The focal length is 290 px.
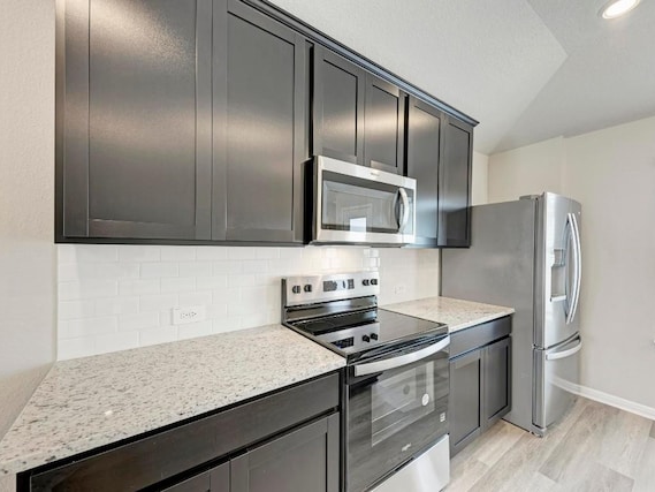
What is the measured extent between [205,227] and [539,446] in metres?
2.68

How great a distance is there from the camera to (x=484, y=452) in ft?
6.76

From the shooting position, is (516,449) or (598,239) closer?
(516,449)

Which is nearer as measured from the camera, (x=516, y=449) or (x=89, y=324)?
(x=89, y=324)

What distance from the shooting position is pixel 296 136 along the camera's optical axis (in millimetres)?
1482

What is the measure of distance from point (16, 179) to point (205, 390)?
38.4 inches

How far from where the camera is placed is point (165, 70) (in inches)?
44.5

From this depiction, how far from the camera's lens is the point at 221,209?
1267mm

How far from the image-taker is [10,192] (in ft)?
3.28

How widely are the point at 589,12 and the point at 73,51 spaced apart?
2620mm

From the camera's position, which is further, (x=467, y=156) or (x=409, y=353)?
(x=467, y=156)

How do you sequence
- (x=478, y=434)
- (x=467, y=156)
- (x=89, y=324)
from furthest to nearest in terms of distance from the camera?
1. (x=467, y=156)
2. (x=478, y=434)
3. (x=89, y=324)

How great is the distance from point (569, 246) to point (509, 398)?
133 cm

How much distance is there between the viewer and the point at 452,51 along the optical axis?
1.98m

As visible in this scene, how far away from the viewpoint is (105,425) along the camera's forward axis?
0.78 meters

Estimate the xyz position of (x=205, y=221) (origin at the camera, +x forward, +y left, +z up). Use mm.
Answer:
(1227, 510, 101)

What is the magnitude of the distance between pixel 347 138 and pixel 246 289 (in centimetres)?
103

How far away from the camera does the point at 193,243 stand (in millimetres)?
1220

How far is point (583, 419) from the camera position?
96.1 inches

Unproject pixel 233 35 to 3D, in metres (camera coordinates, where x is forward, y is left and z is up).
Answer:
(1.28, 0.41, 0.92)

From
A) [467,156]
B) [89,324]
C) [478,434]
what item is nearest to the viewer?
[89,324]

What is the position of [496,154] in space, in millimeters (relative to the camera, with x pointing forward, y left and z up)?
(3355, -1934, 1039)

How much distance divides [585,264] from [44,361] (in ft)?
12.9
